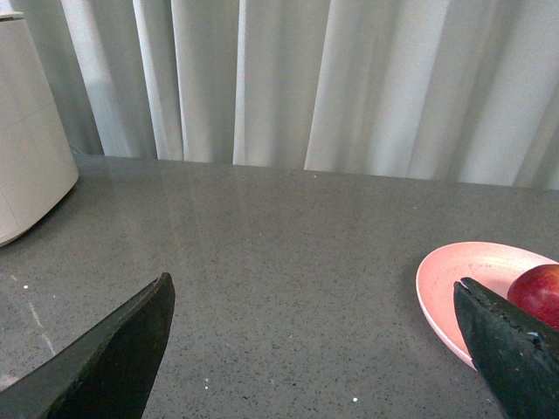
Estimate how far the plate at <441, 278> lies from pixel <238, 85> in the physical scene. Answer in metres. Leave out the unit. 0.473
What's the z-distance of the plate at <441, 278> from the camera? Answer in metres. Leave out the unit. 0.444
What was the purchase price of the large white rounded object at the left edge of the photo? Cannot be determined from the photo.
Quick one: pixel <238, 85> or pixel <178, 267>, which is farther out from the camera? pixel <238, 85>
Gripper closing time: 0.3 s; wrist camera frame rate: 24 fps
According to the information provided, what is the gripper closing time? The gripper closing time is 0.3 s.
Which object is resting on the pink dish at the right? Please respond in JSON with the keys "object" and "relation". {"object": "round red object", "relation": "on the pink dish"}
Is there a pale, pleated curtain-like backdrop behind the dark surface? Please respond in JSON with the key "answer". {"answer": "yes"}
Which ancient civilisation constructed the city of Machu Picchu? The Inca civilisation.
